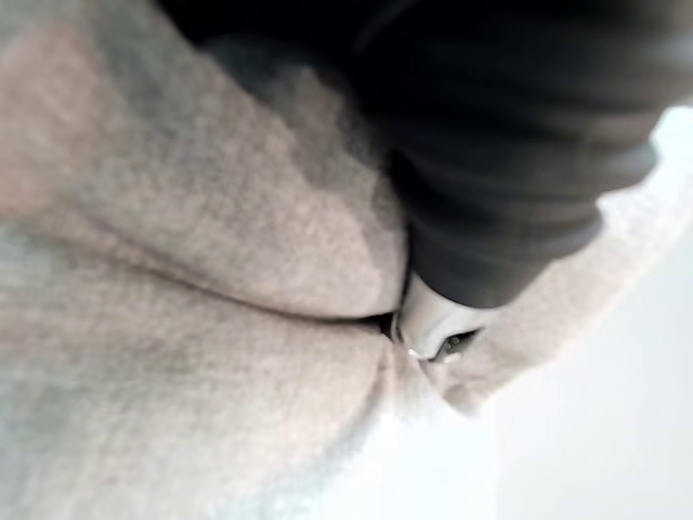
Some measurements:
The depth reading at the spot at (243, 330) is 76 mm.
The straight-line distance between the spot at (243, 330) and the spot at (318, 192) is 36 mm.
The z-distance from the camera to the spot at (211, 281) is 73 mm.
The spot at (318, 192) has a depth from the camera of 71 mm.
